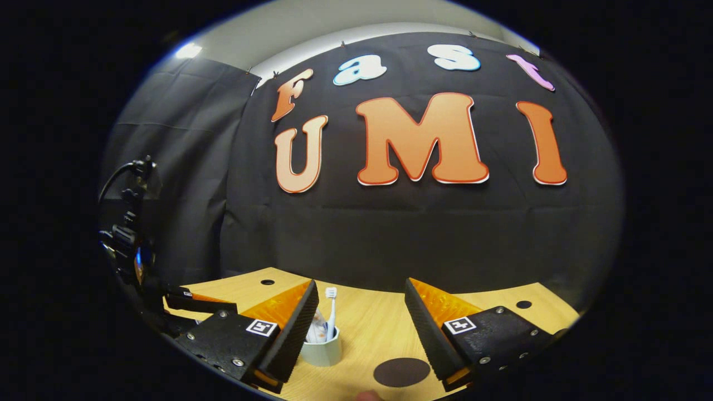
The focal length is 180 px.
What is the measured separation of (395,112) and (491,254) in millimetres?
519

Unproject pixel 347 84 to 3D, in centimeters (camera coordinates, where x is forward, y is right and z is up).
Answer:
(51.4, -4.2, 50.5)

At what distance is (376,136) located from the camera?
0.467m

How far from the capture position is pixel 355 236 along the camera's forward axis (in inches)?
20.36

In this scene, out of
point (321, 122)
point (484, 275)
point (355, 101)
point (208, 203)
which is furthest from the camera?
point (208, 203)

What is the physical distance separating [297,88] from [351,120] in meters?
0.420

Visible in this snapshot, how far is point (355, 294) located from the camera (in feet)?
1.554

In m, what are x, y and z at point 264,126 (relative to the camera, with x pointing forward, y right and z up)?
(0.697, -0.457, 0.432)

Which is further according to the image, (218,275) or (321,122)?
(218,275)

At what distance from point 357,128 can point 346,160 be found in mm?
117

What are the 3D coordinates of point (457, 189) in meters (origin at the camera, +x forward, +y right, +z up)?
(0.391, 0.244, 0.045)

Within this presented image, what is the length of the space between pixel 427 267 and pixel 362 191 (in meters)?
0.300

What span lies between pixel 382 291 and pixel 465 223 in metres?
0.333

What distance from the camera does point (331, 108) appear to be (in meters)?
0.536

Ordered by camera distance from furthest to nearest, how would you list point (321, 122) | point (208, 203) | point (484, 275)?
point (208, 203), point (321, 122), point (484, 275)

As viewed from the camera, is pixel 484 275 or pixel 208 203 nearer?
pixel 484 275

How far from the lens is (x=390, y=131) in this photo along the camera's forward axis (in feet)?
1.465

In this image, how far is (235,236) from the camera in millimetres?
646

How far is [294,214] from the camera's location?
2.027 feet

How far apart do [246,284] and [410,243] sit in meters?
0.547

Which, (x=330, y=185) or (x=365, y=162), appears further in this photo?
(x=330, y=185)

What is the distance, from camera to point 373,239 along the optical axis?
495 millimetres

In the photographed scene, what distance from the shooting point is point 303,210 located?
599 millimetres
